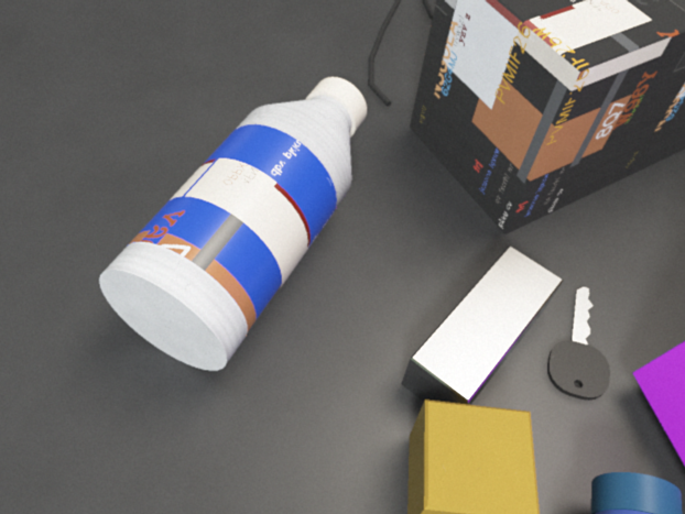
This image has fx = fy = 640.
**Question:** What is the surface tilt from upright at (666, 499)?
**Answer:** 72°

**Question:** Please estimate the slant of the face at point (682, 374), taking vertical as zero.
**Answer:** 27°

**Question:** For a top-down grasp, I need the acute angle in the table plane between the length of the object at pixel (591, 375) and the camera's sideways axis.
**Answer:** 74°

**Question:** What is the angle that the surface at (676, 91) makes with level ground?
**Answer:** 90°

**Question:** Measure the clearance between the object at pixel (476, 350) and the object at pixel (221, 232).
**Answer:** 6.2 cm

